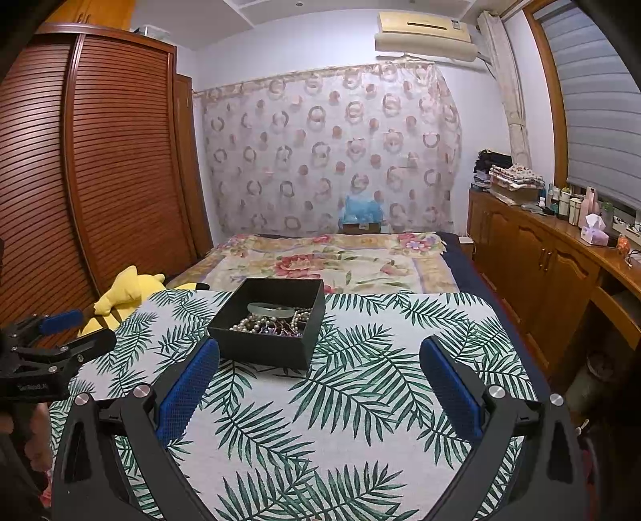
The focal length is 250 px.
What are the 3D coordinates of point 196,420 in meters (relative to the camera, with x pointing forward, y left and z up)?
(0.217, 0.139, -0.170)

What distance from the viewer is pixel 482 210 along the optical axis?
63.71 inches

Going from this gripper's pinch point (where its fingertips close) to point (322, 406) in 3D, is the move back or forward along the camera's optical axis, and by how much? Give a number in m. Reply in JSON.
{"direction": "forward", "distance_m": 0.106}

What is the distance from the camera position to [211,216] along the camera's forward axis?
7.690 feet

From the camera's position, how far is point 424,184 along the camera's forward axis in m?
1.876

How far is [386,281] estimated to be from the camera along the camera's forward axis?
1.013 metres

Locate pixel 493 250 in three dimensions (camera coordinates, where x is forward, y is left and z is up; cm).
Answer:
(150.3, -129.7, 15.2)

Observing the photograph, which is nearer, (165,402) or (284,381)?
(165,402)

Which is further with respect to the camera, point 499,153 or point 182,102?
point 182,102

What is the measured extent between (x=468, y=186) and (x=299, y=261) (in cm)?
169.5

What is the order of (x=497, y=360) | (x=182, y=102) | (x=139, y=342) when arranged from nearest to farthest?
(x=497, y=360) < (x=139, y=342) < (x=182, y=102)

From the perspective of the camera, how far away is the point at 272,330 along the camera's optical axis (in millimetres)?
325

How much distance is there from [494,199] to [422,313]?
5.384 feet

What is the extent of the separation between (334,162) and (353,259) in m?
1.134

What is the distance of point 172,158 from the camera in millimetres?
1124

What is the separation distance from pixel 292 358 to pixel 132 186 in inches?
45.63

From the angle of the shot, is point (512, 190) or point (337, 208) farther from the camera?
point (337, 208)

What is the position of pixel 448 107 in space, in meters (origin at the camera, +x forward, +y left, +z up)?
(1.539, -1.090, 1.380)

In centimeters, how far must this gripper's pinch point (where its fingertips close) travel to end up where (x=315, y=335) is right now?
19.8

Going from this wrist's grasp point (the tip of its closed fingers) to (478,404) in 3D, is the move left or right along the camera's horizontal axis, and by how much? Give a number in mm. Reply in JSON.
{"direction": "right", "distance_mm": 50}

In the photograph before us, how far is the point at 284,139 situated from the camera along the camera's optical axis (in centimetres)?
192.0

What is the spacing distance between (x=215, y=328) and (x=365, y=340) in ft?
0.645

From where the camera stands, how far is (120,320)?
0.578m

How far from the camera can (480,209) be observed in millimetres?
1673

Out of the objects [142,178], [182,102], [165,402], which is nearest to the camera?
[165,402]

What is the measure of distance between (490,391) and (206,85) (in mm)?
2778

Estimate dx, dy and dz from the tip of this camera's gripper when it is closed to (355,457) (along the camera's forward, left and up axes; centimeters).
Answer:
(4.8, -3.2, -13.6)
